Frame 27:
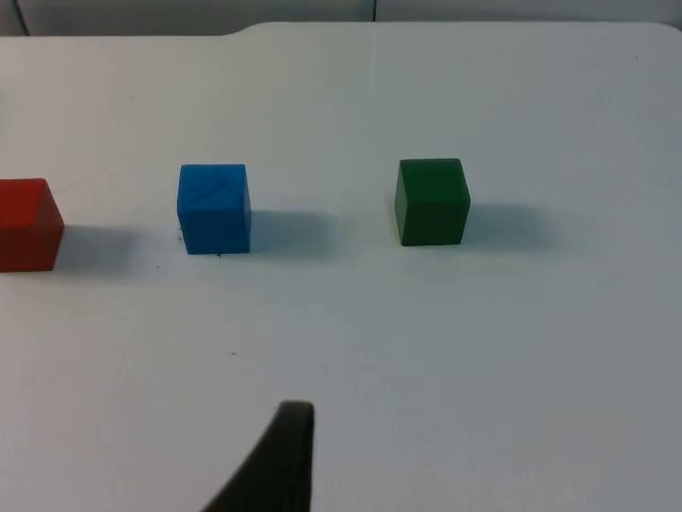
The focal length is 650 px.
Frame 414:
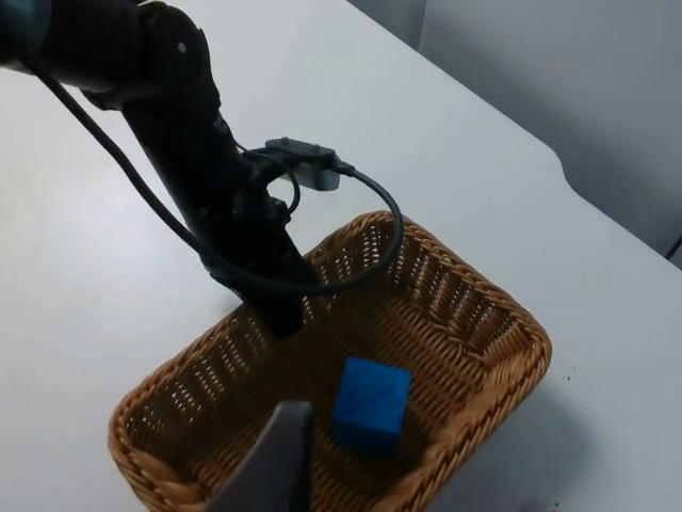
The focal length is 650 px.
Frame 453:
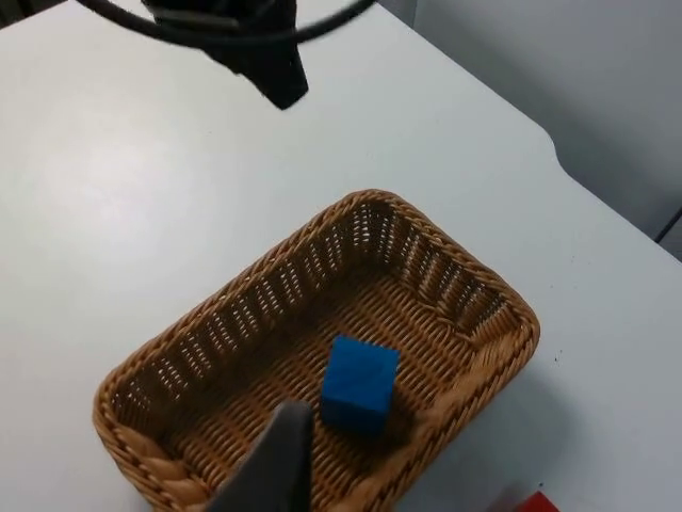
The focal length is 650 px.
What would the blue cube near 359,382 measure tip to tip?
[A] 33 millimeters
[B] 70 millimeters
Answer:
[B] 70 millimeters
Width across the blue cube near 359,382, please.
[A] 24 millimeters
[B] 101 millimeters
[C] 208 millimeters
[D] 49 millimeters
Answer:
[D] 49 millimeters
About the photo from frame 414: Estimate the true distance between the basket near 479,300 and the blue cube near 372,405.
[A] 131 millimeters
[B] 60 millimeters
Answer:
[A] 131 millimeters
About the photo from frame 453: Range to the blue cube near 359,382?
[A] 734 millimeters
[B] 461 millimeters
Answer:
[B] 461 millimeters
